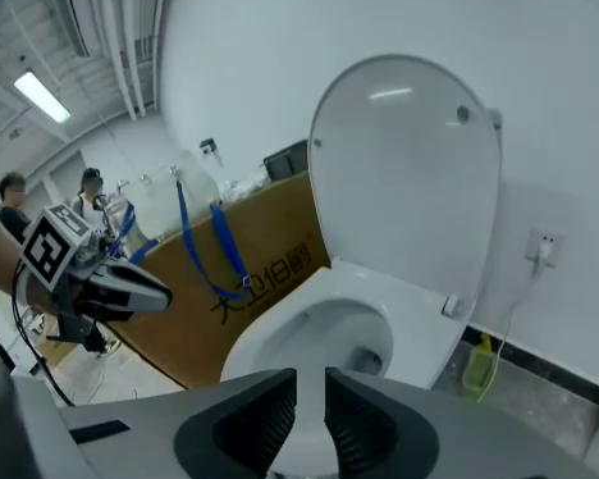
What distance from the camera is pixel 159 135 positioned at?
2973 mm

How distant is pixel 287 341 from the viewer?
1.387 feet

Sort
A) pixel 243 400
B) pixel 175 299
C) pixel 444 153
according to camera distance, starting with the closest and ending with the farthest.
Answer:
pixel 243 400 → pixel 444 153 → pixel 175 299

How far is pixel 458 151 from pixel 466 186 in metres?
0.045

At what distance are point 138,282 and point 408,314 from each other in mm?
454

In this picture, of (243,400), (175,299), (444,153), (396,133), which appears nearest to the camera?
(243,400)

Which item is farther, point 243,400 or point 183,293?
point 183,293

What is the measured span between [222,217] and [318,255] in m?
0.341

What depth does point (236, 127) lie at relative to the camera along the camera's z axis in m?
1.155

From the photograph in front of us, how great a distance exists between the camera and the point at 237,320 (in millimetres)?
512

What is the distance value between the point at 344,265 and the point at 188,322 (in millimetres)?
434

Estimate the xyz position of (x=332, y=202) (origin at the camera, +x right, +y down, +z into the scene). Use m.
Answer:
(0.074, -0.085, 0.443)

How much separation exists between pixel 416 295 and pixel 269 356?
34.5 centimetres

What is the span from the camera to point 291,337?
0.429 m

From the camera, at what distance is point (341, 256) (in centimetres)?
49.8

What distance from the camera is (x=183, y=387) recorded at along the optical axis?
42.2cm

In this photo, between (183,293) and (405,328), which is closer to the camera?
(405,328)

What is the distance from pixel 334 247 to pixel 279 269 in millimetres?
182

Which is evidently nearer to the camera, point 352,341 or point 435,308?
point 435,308

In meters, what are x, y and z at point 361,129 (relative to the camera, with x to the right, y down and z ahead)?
(0.103, -0.190, 0.310)

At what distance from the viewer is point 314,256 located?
645mm

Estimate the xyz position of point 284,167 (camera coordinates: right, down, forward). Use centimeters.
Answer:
(-5.4, -26.8, 71.0)

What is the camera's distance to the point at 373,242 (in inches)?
15.38
